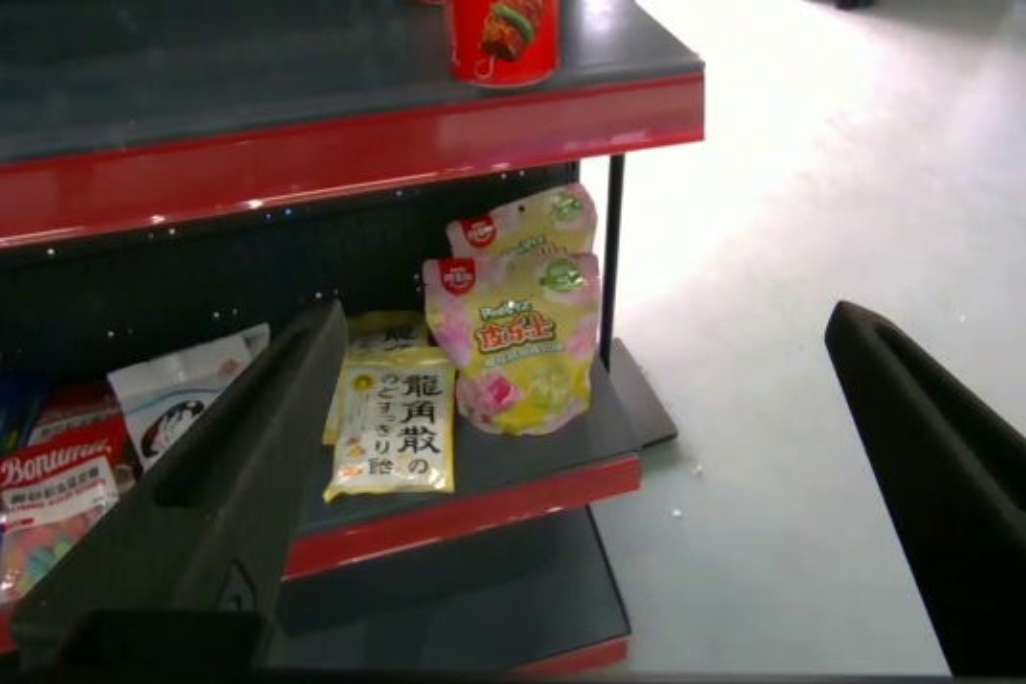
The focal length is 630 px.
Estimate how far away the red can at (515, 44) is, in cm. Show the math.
True span ≈ 6.0 cm
Edge pixels: (451, 44), (557, 44)
Span in the image = 557 - 451 = 106 px
Distance = focal length * true span / span in the image = 630 * 6.0 / 106 = 35.7 cm
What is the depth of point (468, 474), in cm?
67.0
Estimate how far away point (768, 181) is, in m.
2.065
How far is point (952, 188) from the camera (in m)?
2.062
